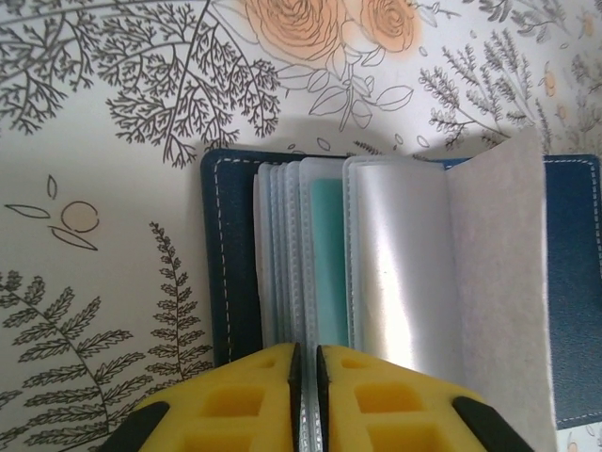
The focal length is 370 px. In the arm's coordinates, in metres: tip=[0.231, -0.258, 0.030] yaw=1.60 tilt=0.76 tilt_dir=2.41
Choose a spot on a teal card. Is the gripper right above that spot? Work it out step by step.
Teal card: pixel (327, 254)
Going straight down, the gripper lands at: (305, 358)
Error right in the image ≈ 0.007 m
Error up in the image ≈ 0.027 m
Image right, in the arm's axes = (cos(yaw), sin(yaw)) = (cos(1.60), sin(1.60)) = (-0.029, 1.000)
Image up, in the arm's axes = (-sin(yaw), cos(yaw)) = (-1.000, -0.029)
Move = error right × image right + error up × image up = 0.007 × (-0.029, 1.000) + 0.027 × (-1.000, -0.029) = (-0.027, 0.006) m
New position = tip + move = (0.231, -0.258) + (-0.027, 0.006) = (0.204, -0.252) m
Length of the move = √((-0.027)² + 0.006²) = 0.028 m
Lined up (within 0.02 m)? 0.028 ≥ 0.02, so no
